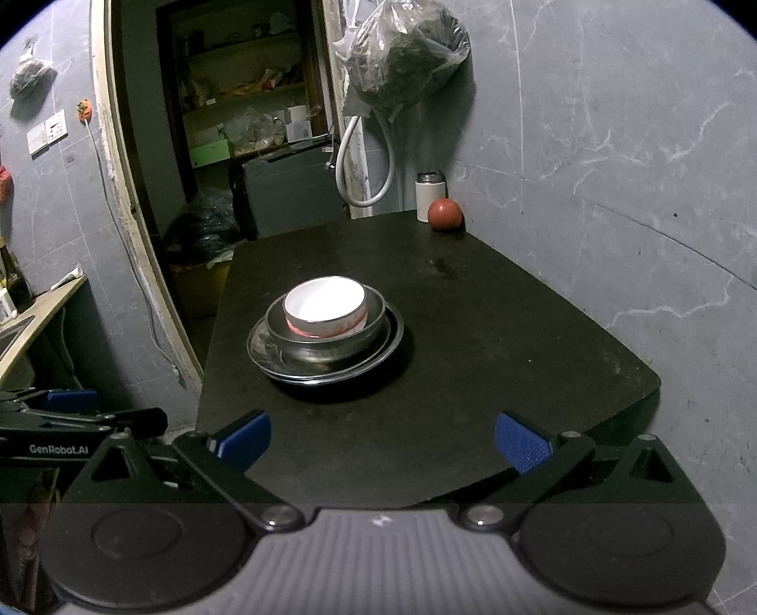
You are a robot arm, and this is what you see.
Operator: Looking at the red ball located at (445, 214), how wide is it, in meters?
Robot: 0.075 meters wide.
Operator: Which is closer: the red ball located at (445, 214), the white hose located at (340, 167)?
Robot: The red ball is closer.
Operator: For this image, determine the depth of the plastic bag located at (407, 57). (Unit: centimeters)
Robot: That's 47.2 centimeters.
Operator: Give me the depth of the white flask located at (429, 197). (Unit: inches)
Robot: It's roughly 28.8 inches from the lens.
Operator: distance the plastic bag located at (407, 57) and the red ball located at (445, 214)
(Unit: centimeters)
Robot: It comes to 32.4 centimeters.
